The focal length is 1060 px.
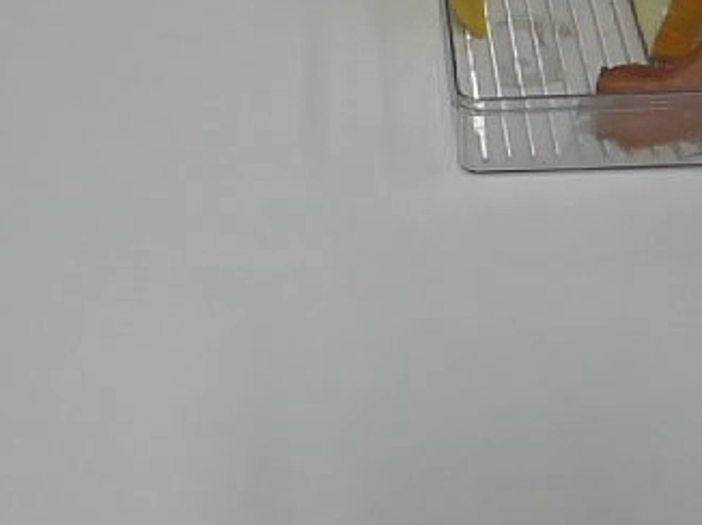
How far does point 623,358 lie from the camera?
0.415 m

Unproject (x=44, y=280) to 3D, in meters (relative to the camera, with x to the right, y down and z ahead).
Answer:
(-0.128, 0.008, 0.441)

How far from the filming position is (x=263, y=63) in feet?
1.714

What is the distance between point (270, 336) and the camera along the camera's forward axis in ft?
1.386

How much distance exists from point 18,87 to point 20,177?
0.061m

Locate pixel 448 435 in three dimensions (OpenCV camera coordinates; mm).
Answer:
(36, 64, 395)

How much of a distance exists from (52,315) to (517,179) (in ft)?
0.683

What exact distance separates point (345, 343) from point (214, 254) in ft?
0.235

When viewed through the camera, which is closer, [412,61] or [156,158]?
[156,158]

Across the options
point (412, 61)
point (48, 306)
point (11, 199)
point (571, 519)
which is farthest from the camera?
point (412, 61)

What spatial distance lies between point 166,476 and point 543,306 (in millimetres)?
162

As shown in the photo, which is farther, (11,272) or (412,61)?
(412,61)

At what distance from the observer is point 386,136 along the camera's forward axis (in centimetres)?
49.0

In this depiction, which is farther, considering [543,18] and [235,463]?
[543,18]

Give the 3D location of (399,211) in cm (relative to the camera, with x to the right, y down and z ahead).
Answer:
(2.1, -2.2, 46.3)

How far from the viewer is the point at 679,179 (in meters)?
0.472

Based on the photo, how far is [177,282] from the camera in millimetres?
440

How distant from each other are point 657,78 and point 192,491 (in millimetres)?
275

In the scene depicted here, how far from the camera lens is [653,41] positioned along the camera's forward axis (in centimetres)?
51.1

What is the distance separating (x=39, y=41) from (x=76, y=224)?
12.8 cm

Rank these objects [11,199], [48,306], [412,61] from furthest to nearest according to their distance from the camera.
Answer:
[412,61] > [11,199] > [48,306]

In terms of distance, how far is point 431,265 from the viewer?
444 millimetres

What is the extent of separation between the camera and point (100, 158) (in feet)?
1.591
